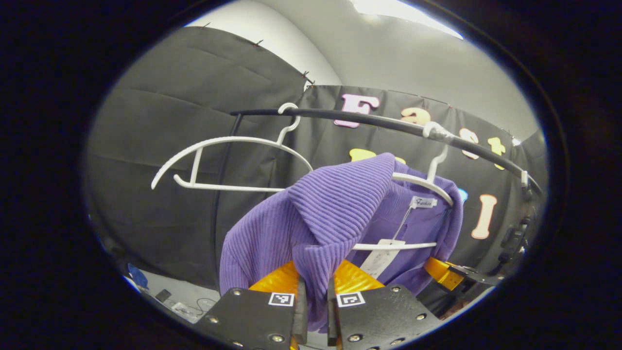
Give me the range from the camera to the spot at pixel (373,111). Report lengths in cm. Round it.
87 cm
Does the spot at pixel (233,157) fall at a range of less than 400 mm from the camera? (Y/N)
N
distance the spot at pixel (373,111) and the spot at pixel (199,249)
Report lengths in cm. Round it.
155 cm
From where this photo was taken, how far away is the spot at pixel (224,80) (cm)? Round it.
63 cm
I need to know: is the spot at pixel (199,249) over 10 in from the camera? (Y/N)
Y
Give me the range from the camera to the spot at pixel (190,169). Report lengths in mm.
632 mm
